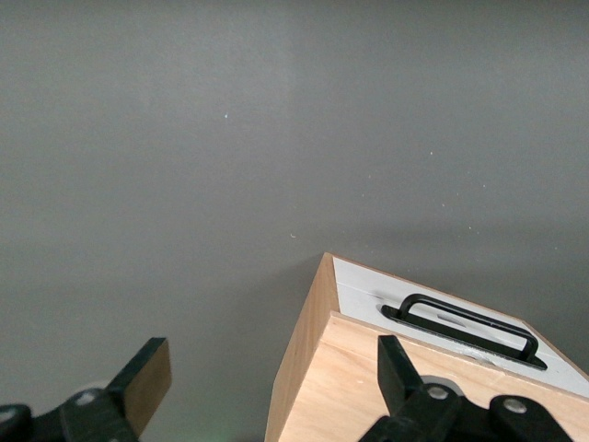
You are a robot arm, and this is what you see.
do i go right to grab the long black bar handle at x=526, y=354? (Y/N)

Y

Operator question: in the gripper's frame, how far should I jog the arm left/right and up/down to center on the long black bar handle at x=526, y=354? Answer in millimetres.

282 millimetres right, 114 millimetres down

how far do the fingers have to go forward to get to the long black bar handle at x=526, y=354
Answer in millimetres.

around 246 millimetres

